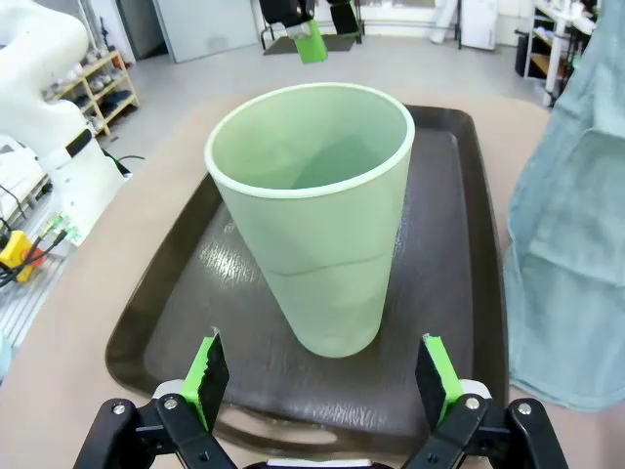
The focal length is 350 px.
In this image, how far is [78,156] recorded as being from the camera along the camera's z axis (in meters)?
0.484

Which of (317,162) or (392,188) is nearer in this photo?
(392,188)

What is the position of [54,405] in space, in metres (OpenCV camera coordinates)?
(-0.233, 0.144, 0.228)

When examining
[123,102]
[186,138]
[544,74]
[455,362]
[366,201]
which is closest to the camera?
[366,201]

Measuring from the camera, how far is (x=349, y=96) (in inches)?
6.20

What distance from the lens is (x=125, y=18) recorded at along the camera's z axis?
3539 millimetres

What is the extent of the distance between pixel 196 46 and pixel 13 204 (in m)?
3.561

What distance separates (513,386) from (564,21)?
8.323 feet

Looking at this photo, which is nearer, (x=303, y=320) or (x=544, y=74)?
(x=303, y=320)

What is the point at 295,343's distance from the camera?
248 millimetres

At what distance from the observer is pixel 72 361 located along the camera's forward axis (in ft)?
0.849

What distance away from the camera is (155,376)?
0.242 meters

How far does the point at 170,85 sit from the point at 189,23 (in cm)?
82.4

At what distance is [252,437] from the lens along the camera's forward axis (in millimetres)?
187

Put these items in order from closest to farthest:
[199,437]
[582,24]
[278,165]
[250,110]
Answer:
[199,437] → [250,110] → [278,165] → [582,24]

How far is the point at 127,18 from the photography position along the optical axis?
11.658 feet

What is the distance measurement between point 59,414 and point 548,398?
387mm

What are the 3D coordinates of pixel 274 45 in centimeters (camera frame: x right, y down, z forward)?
(-45.9, -215.6, 344.8)

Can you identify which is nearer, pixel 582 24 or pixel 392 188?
pixel 392 188

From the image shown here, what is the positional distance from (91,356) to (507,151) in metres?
0.489

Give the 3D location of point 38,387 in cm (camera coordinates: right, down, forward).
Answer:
(-26.4, 13.7, 24.1)

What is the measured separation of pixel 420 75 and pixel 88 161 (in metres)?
2.647

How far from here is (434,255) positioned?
0.279m
